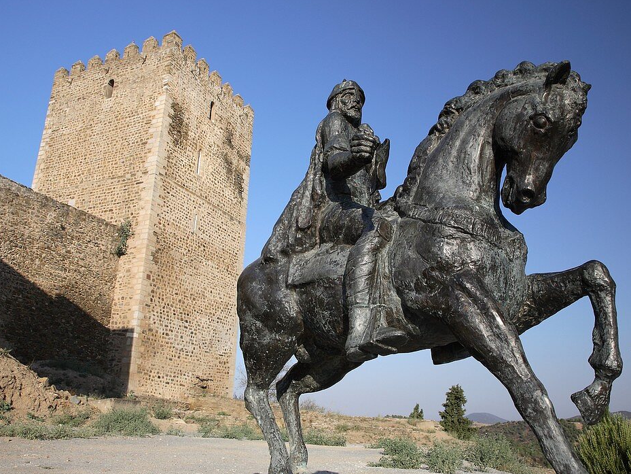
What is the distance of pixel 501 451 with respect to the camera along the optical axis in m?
10.6

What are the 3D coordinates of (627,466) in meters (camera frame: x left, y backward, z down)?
(-3.29, -5.63, 2.42)

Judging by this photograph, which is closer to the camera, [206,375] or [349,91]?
[349,91]

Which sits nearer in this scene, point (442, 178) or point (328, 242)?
point (442, 178)

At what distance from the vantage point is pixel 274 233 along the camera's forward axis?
4330mm

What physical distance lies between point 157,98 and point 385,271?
21.2 meters

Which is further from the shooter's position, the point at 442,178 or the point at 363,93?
the point at 363,93

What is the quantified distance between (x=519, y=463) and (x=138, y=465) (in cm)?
777

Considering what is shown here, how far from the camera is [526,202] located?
322cm

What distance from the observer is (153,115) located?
876 inches

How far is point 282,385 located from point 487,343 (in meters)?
2.25

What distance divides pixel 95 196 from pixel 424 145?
835 inches

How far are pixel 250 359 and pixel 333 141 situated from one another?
1853 mm

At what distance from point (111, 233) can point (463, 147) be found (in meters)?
19.8

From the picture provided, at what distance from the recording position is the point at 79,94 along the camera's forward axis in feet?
80.8

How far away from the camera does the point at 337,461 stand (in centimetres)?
882

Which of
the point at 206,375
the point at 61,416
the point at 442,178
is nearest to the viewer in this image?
the point at 442,178

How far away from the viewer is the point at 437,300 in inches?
122

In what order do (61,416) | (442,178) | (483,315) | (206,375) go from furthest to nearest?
1. (206,375)
2. (61,416)
3. (442,178)
4. (483,315)

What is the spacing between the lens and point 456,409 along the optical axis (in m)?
19.1

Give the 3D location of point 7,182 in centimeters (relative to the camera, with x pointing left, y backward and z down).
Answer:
(1046, -1780, -184)

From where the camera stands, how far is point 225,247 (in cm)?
2491

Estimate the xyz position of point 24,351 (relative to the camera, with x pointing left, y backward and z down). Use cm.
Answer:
(972, -1750, 381)
